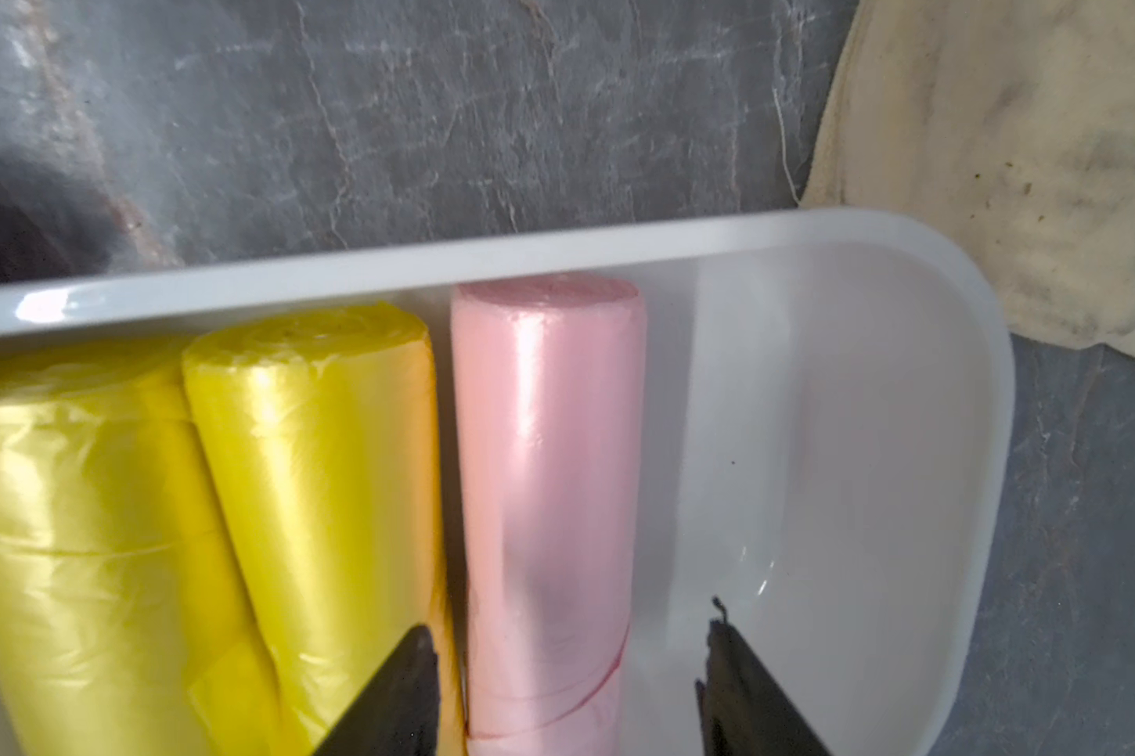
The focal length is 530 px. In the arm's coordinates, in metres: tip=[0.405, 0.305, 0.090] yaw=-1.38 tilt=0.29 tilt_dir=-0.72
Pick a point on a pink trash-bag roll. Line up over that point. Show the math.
Pink trash-bag roll: at (548, 473)
Spot straight below the gripper: (543, 577)
Error right in the image: about 0.001 m
Error up in the image: about 0.023 m
Image right, in the arm's axes = (cos(yaw), sin(yaw)) = (cos(-1.38), sin(-1.38)) = (0.190, -0.982)
Image up, in the arm's axes = (-sin(yaw), cos(yaw)) = (0.982, 0.190)
Move = error right * image right + error up * image up = 0.001 * (0.190, -0.982) + 0.023 * (0.982, 0.190) = (0.023, 0.003) m
Goal = tip + move = (0.405, 0.305) + (0.023, 0.003) = (0.428, 0.308) m
Distance to move = sqrt(0.023^2 + 0.003^2) = 0.023 m
Lined up before moving (within 0.02 m)? 0.023 >= 0.02, so no
